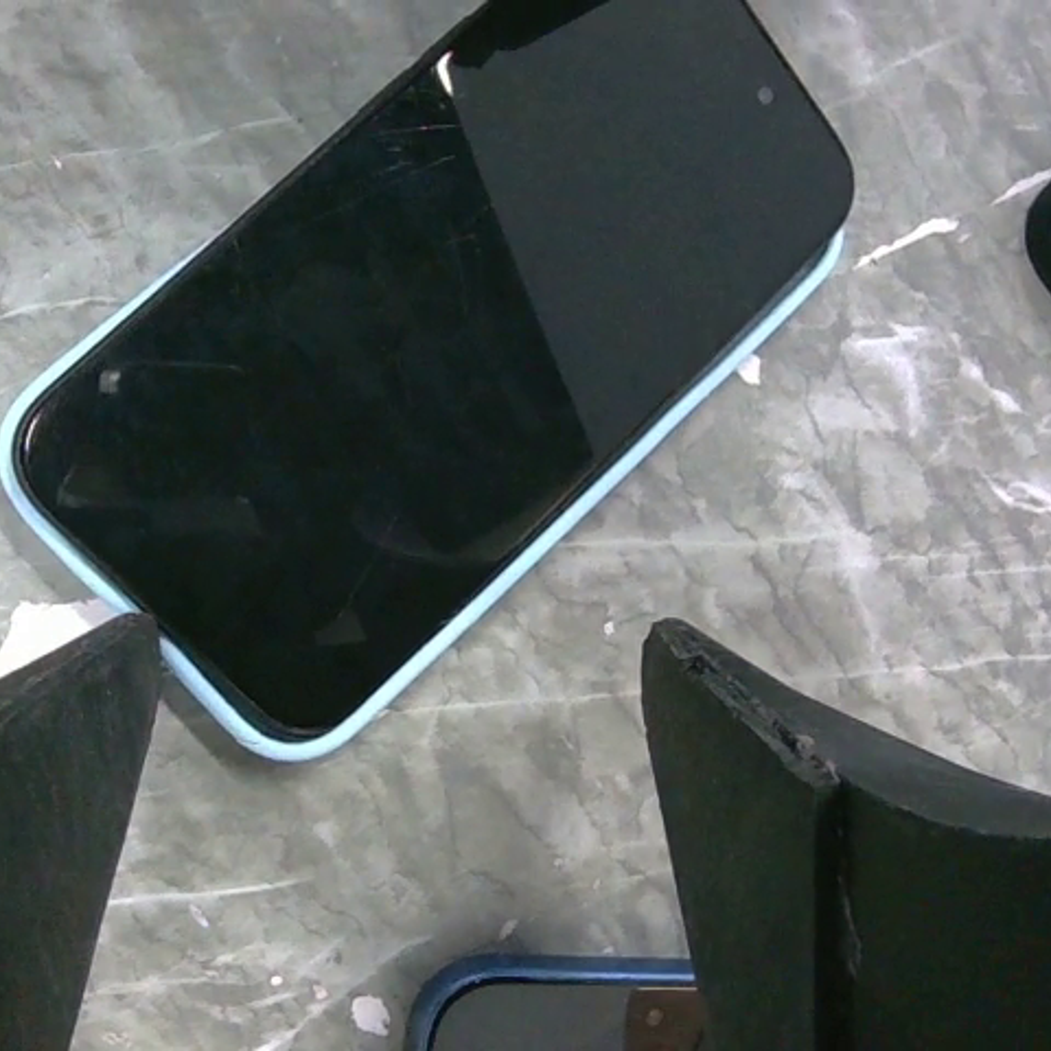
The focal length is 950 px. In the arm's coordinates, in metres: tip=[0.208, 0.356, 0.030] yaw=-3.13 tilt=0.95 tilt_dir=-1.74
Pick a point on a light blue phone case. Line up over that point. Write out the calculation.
Light blue phone case: at (307, 749)
Spot straight below the gripper: (387, 636)
Offset right in the image ≈ -0.013 m
Offset up in the image ≈ -0.019 m
Image right, in the arm's axes = (cos(yaw), sin(yaw)) = (cos(-3.13), sin(-3.13)) = (-1.000, -0.012)
Image up, in the arm's axes = (-sin(yaw), cos(yaw)) = (0.012, -1.000)
Move = offset right * image right + offset up * image up = -0.013 * (-1.000, -0.012) + (-0.019) * (0.012, -1.000) = (0.013, 0.019) m
Target = tip + move = (0.208, 0.356) + (0.013, 0.019) = (0.221, 0.375) m
Distance to move = sqrt(0.013^2 + 0.019^2) = 0.023 m
Lined up before moving (within 0.02 m)? 0.023 >= 0.02, so no
